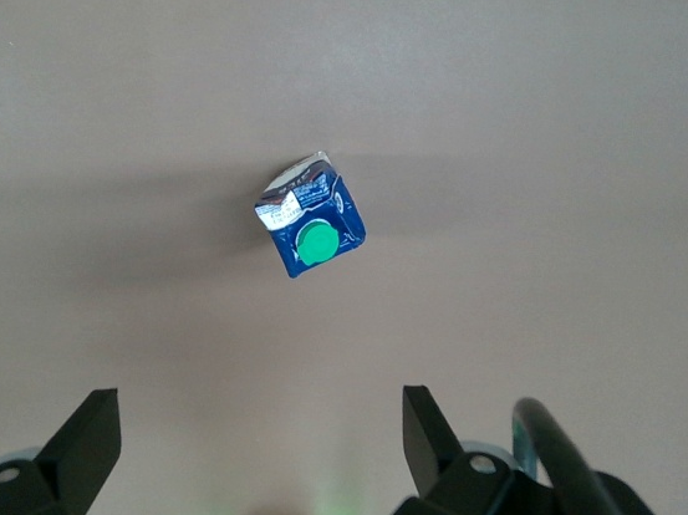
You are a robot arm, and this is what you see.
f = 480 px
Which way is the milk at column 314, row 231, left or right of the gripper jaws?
Right!
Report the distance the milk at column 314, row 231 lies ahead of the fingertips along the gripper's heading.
About 21.0 cm, forward only.
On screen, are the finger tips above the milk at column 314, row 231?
No.
